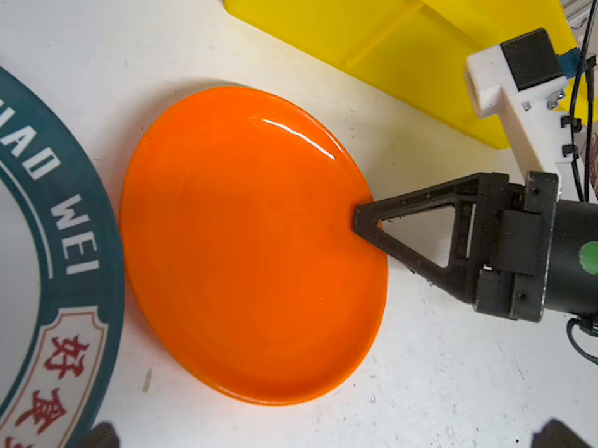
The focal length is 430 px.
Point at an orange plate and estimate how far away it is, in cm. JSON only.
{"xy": [259, 284], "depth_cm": 21.2}
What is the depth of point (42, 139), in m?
0.161
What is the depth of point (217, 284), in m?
0.197
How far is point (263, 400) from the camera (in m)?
0.180
